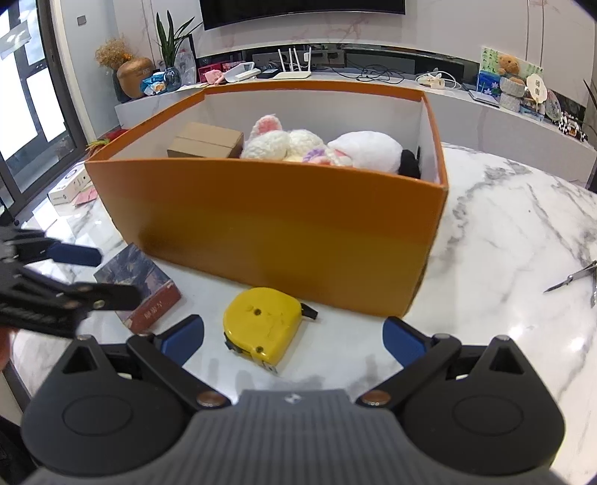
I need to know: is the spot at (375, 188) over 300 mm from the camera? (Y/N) N.
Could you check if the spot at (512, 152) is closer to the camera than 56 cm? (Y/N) N.
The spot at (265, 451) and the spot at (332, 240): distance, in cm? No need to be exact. Estimated: 14 cm.
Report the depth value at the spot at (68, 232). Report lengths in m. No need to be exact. 0.36 m or so.
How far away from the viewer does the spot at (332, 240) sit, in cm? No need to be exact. About 17 cm from the camera.
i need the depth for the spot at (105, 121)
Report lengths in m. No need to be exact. The camera is 1.99 m from the spot at (105, 121).
